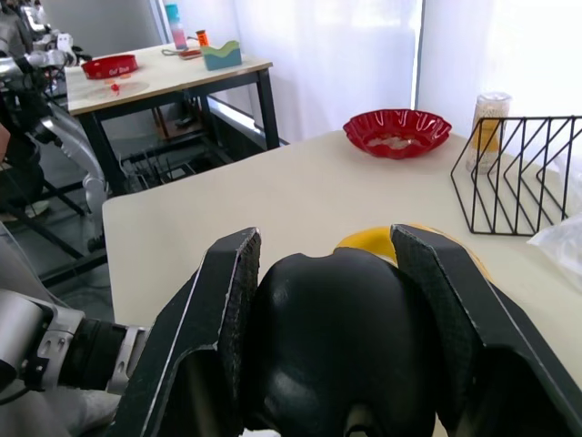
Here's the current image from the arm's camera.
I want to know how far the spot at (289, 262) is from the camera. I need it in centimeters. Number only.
8
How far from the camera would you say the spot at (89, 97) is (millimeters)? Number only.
1315
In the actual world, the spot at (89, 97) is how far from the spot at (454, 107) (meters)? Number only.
1.25
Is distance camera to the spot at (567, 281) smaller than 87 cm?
Yes
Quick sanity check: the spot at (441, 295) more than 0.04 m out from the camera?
Yes
